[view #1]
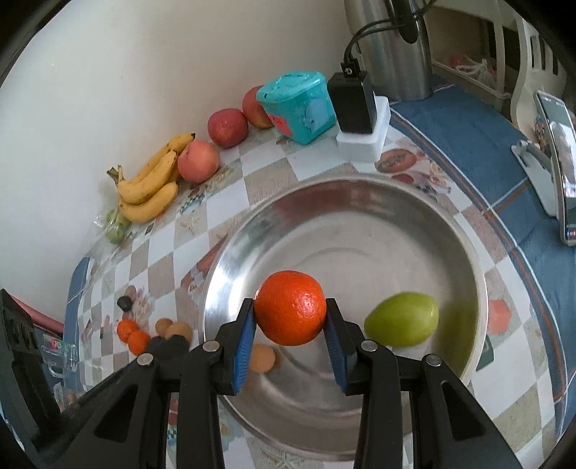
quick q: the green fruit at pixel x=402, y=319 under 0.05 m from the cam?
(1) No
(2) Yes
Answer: 1
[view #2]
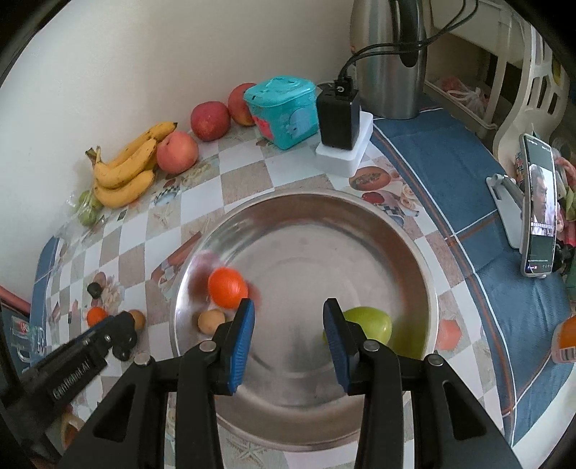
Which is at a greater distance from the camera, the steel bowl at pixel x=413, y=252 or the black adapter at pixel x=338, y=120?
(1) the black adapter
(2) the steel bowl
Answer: 1
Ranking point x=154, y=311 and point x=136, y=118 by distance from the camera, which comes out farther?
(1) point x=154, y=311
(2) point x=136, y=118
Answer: 2
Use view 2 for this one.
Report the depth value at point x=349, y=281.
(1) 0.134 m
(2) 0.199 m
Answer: 2
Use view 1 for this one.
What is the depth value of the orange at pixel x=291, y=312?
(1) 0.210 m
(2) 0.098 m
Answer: 2
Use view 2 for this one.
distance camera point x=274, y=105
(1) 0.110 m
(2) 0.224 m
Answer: 2
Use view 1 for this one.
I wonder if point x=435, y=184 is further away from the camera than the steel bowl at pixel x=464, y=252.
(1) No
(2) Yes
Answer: 2
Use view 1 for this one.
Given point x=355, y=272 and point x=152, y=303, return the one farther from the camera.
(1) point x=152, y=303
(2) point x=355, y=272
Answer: 1
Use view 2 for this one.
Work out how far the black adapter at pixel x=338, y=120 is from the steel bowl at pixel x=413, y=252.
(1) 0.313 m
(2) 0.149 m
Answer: 2
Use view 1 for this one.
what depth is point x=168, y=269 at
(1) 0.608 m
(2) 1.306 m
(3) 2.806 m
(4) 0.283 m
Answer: 4
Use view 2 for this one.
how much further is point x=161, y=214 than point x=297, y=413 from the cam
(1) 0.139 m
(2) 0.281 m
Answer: 1
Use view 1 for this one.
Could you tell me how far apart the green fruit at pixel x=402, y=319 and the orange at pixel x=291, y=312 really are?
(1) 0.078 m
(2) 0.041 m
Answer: 1
